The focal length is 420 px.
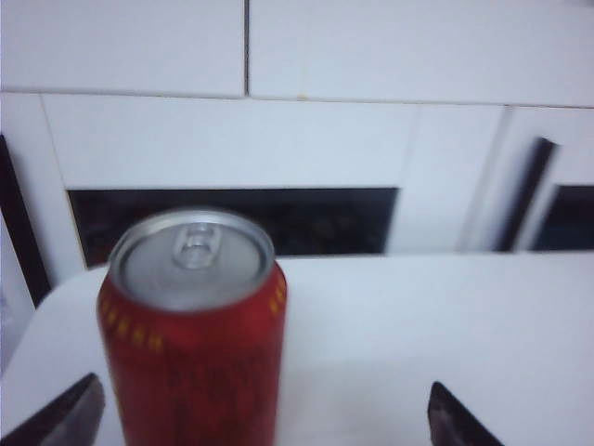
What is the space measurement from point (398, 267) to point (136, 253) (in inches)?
9.01

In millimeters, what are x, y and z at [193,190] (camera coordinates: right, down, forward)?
(-81, -24, 316)

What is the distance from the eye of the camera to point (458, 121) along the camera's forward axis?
12.33 inches

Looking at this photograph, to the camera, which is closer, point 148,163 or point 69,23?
point 69,23

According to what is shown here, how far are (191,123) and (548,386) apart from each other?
0.894 ft

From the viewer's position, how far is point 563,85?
0.308 m

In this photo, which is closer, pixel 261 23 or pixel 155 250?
pixel 155 250

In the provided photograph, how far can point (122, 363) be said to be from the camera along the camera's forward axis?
121 millimetres

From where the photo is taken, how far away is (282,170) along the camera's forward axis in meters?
0.316

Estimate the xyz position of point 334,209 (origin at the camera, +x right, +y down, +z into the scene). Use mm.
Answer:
(26, -10, 343)

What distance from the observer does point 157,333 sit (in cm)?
11.6

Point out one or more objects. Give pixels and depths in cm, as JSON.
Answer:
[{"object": "can", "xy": [189, 325], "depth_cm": 11.7}]

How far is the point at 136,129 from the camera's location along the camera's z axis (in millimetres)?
285

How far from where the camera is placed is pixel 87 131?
28.2 centimetres

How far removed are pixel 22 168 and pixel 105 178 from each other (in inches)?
2.05

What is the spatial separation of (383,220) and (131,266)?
0.833 ft

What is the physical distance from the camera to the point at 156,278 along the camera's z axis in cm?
12.7

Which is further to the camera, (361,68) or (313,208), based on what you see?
(313,208)
